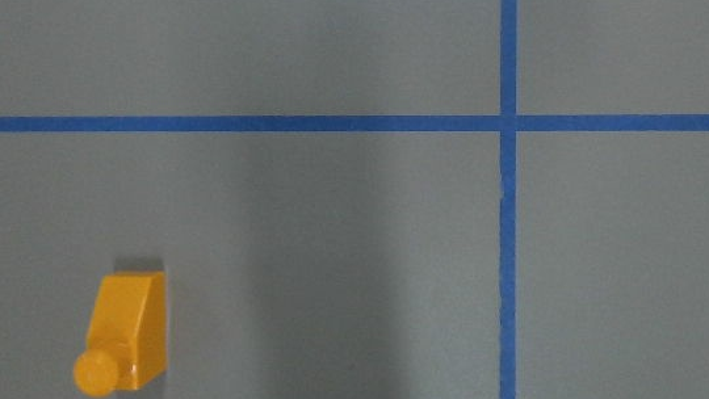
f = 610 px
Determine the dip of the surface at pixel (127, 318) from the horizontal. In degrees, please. 28°
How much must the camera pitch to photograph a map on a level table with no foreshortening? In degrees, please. 10°
